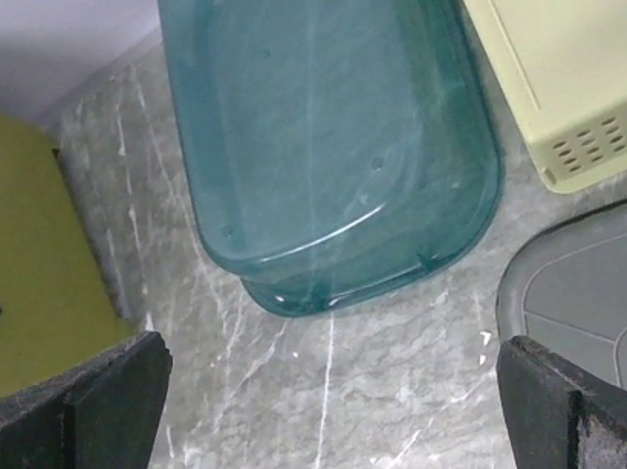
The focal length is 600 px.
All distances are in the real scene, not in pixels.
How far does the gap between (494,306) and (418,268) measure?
0.213ft

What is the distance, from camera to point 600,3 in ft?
1.072

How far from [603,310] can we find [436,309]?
0.138 m

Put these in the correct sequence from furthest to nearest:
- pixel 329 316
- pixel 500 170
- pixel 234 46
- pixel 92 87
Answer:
pixel 92 87
pixel 234 46
pixel 329 316
pixel 500 170

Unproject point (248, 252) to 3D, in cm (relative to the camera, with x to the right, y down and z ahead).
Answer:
(-4.8, 1.4, 45.3)

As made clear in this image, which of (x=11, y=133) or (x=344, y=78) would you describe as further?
(x=11, y=133)

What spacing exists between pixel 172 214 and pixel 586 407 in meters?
0.549

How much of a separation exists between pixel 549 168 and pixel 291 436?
295 millimetres

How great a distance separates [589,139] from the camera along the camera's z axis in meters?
0.346

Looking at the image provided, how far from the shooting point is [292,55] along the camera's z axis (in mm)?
550

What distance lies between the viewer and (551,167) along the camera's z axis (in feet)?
1.205

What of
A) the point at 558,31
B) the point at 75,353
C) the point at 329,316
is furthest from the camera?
the point at 75,353

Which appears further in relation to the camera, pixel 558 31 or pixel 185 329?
pixel 185 329

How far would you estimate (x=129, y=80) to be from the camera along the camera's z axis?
67.3cm

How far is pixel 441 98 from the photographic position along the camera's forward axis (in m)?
0.462

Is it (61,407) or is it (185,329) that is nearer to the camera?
(61,407)

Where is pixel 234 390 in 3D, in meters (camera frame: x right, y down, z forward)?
(-0.069, 0.139, 0.533)

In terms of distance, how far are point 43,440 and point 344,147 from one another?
0.435 meters

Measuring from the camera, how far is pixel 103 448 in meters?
0.108

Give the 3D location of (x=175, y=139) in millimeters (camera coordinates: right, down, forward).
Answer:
(-138, -94, 621)

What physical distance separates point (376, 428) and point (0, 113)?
520mm

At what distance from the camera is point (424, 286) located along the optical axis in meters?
0.448

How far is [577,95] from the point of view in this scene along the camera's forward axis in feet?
1.072
